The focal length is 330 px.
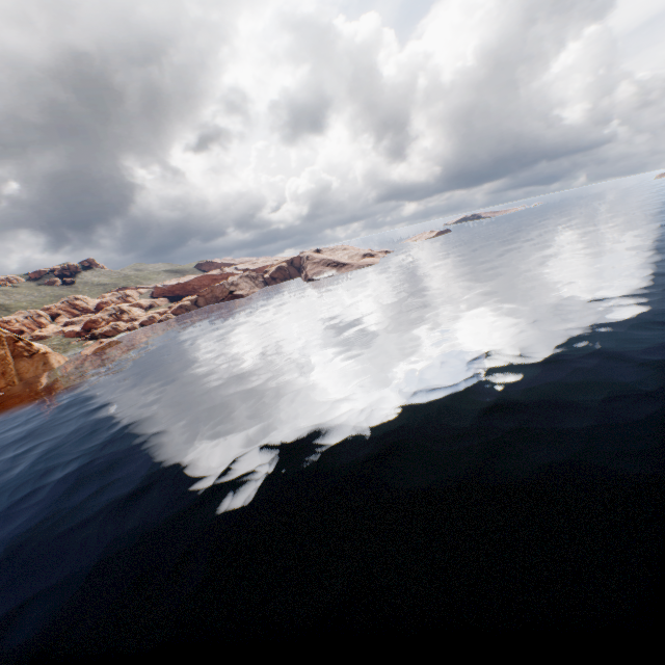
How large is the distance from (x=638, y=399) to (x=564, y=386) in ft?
14.7

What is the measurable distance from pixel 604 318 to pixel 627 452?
77.2 ft

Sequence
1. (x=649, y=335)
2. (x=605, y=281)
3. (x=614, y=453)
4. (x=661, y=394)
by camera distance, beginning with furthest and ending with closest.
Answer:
(x=605, y=281) > (x=649, y=335) > (x=661, y=394) > (x=614, y=453)

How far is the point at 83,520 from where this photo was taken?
2506 cm

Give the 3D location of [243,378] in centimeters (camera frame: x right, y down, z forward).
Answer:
(-1219, 634, 4562)

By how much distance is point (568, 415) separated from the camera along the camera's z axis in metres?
23.5

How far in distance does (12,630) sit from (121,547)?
214 inches

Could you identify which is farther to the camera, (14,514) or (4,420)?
(4,420)

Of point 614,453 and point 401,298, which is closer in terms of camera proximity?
point 614,453

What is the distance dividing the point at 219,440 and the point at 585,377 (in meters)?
32.3

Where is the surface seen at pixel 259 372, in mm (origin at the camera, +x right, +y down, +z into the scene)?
(-10245, 5595, 46500)

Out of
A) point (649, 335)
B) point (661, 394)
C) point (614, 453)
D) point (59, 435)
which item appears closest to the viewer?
point (614, 453)

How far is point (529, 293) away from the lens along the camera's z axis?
51.6 m

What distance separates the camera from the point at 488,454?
71.2ft

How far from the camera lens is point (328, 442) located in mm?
27141

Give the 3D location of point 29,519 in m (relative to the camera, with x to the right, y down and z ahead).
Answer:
(-24.37, 15.01, 26.75)

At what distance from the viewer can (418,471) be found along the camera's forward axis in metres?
21.8

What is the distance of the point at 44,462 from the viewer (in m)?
35.5

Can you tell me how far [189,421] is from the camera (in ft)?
121

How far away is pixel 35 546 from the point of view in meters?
23.6

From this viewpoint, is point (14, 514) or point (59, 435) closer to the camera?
point (14, 514)

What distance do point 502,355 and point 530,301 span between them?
738 inches

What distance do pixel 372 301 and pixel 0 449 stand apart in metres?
62.3
